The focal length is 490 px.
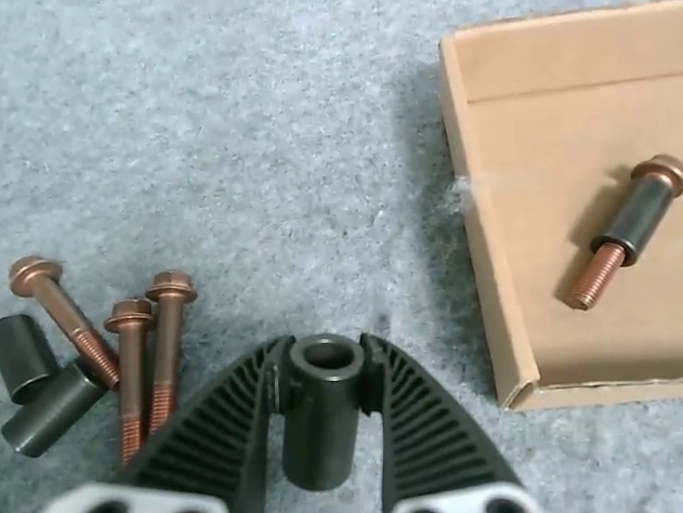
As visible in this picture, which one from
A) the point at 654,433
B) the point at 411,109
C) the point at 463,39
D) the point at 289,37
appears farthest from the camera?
the point at 289,37

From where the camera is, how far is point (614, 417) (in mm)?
169

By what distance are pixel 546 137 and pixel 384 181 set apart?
77 mm

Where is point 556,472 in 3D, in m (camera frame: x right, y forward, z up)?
(0.072, 0.163, -0.072)

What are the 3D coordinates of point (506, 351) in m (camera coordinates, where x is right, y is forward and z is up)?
(0.052, 0.154, -0.030)

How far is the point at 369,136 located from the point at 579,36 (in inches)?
4.00

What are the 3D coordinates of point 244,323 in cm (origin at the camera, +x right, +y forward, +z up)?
(-4.0, 20.3, -2.8)

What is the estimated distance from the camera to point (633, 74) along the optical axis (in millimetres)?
230

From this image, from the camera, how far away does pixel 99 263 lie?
22.6cm

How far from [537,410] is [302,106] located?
18.1 centimetres

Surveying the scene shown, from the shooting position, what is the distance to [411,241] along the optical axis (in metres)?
0.210

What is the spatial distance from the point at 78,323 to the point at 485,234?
0.166 meters

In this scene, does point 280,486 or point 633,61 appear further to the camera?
point 633,61

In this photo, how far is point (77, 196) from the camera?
24.7cm

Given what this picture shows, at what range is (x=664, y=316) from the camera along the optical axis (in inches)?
7.14

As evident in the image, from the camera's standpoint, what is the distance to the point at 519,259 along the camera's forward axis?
0.653ft

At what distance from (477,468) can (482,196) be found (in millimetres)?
108

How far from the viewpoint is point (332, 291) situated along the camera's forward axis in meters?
0.204

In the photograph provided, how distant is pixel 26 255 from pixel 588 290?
246 millimetres

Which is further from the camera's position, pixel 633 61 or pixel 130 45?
pixel 130 45

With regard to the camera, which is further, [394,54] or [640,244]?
[394,54]

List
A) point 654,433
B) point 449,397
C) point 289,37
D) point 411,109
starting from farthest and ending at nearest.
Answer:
point 289,37 > point 411,109 > point 654,433 > point 449,397

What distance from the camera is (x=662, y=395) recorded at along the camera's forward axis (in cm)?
15.7
